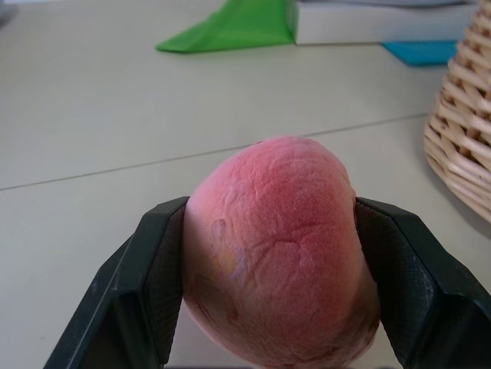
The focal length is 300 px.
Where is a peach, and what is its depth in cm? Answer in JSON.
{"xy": [280, 288], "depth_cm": 6.8}
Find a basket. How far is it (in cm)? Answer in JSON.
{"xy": [457, 130], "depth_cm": 14.9}
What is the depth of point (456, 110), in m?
0.15
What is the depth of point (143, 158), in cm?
19.0
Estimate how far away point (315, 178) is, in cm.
8.0
